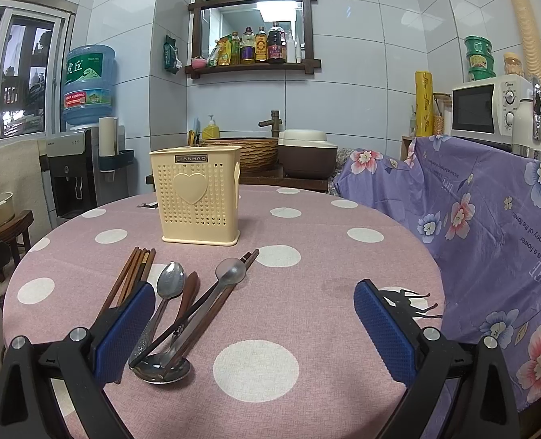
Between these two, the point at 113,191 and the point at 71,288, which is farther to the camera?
the point at 113,191

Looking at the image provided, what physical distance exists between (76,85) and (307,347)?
1229 millimetres

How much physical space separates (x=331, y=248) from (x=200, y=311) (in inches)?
9.51

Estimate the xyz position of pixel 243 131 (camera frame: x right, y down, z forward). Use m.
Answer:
(-0.151, -0.504, 1.346)

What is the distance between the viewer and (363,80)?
1.165 meters

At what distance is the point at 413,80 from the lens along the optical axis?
1110 millimetres

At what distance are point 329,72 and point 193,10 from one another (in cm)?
94.4

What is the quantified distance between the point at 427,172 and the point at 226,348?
1.100 metres

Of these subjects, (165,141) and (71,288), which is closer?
(71,288)

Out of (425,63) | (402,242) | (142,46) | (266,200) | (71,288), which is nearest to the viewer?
(71,288)

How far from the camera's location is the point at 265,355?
19.6 centimetres

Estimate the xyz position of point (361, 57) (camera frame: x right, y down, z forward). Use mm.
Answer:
(538, -912, 1114)

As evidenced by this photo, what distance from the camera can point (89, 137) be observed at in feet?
2.545

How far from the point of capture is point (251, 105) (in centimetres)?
129.0

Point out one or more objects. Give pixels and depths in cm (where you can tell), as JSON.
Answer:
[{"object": "wooden spoon", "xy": [189, 292], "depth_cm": 26.2}, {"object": "purple floral cloth", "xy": [494, 226]}, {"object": "round table", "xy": [294, 274], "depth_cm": 32.5}, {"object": "ladle", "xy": [160, 367], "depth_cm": 15.4}]

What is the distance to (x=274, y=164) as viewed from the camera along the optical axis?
3.640 feet

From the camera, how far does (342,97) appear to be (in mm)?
1218

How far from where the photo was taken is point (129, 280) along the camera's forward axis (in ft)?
0.914
